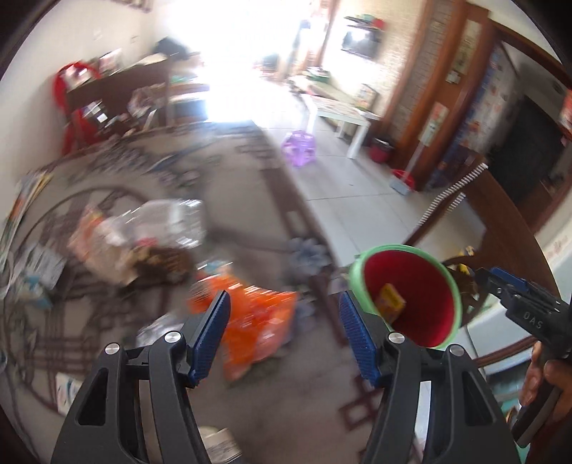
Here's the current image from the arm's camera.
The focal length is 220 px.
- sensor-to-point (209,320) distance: 3 inches
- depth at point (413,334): 17 inches
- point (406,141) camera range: 74 inches
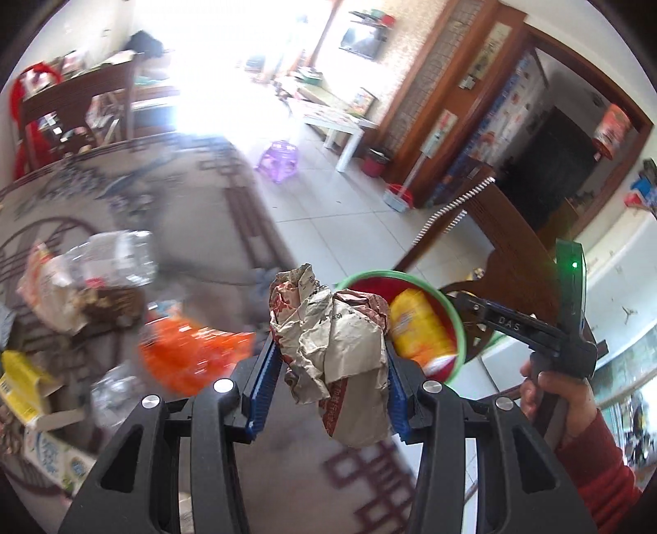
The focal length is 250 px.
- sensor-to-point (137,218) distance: 12 inches
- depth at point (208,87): 107 inches
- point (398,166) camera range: 84 inches
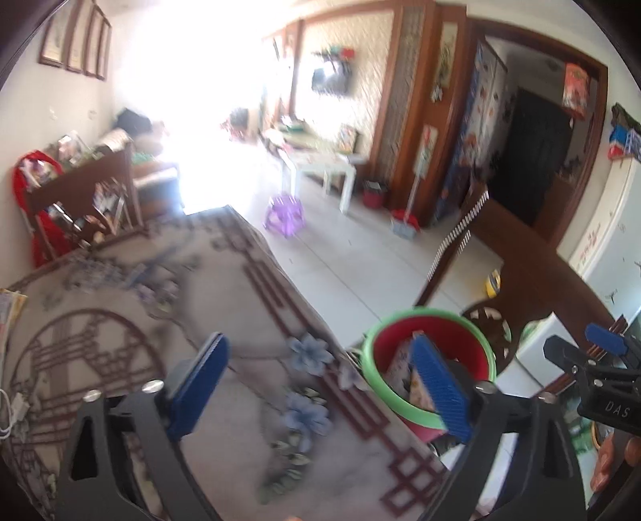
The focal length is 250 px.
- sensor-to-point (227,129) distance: 159 inches
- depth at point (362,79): 82 inches
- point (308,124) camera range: 124 inches
